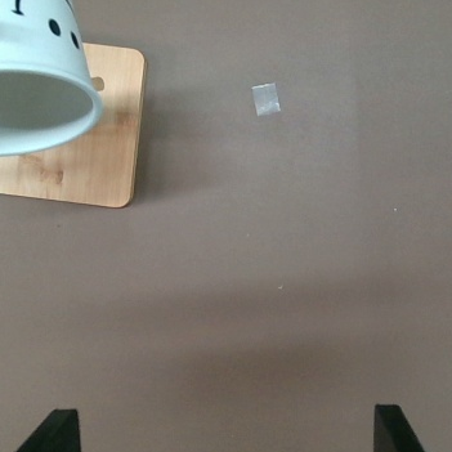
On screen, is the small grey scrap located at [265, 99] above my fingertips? yes
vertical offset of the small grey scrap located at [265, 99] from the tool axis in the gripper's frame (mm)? up: 163 mm
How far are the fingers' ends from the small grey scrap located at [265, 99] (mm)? approximately 394 mm
